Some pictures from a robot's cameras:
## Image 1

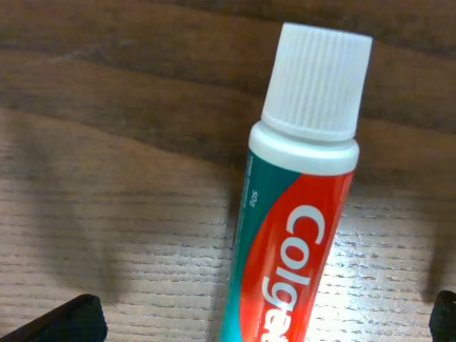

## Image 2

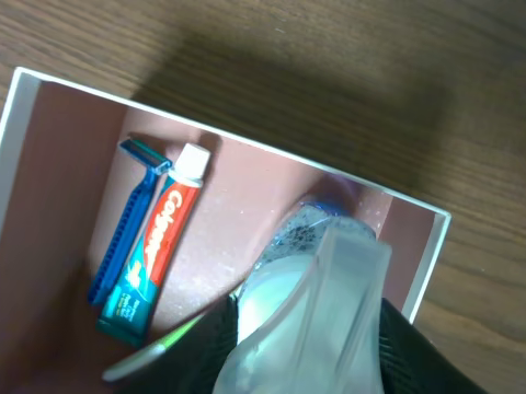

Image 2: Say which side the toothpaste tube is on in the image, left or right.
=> left
